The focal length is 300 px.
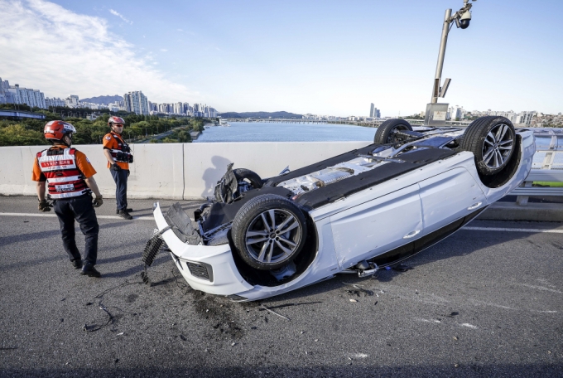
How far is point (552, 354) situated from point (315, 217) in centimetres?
195

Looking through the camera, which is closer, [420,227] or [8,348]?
[8,348]

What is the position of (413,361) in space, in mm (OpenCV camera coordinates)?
(919, 1201, 2096)

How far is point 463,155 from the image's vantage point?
323cm

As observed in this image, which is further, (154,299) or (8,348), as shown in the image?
(154,299)

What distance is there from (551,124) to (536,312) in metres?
8.84

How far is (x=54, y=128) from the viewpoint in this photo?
3154 millimetres

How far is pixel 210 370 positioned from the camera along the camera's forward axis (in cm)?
203

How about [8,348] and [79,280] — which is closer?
[8,348]

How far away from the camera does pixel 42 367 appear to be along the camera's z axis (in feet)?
6.71

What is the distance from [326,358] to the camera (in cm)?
214

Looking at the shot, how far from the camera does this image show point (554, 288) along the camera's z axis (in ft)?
9.88

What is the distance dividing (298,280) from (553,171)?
503 centimetres

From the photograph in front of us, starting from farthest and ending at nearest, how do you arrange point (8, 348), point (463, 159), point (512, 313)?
point (463, 159)
point (512, 313)
point (8, 348)

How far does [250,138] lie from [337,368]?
8.51 meters

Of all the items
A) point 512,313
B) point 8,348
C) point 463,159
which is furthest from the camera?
point 463,159

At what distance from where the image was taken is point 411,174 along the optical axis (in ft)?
9.93

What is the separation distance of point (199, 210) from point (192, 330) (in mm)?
1416

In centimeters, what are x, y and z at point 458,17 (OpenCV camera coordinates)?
(449, -434, 764)

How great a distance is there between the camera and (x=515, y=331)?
2.40 m

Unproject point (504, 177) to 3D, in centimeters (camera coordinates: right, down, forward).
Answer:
(264, -13, 357)

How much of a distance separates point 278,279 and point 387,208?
1.25 meters

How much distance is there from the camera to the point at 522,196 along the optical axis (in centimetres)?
506
